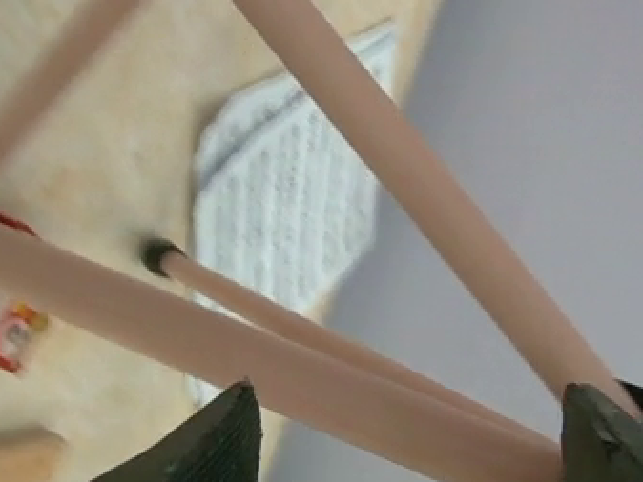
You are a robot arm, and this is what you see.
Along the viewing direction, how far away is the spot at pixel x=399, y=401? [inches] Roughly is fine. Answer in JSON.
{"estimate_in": 8}
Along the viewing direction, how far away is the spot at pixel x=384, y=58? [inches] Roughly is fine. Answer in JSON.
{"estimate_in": 27}
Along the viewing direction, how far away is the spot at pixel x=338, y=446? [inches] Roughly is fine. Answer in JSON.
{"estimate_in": 33}
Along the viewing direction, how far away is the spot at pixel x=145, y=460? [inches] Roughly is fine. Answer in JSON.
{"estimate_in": 4}
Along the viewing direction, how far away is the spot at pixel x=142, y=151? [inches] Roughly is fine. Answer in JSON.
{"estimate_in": 17}
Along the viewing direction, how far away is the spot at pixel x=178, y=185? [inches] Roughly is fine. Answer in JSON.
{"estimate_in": 19}
